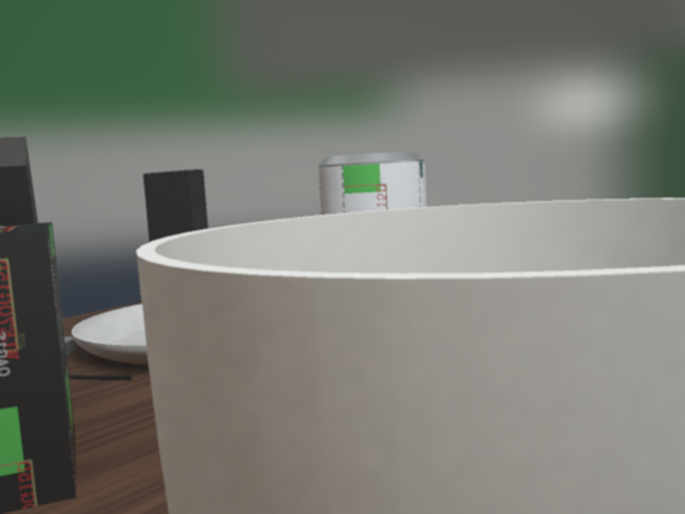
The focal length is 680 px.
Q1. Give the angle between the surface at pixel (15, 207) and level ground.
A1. 58°

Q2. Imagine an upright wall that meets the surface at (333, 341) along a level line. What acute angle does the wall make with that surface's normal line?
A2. 89°

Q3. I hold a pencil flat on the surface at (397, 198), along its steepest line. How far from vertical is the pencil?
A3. 0°

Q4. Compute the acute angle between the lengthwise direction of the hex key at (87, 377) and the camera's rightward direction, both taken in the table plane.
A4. 14°

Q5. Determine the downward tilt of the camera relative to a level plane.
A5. 7°

